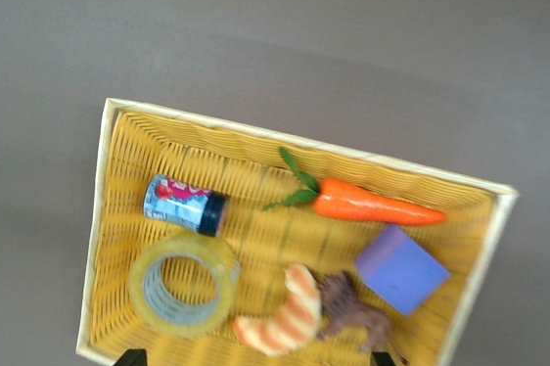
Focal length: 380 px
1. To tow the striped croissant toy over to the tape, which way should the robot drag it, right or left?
Left.
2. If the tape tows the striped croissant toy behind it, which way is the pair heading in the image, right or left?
Left.
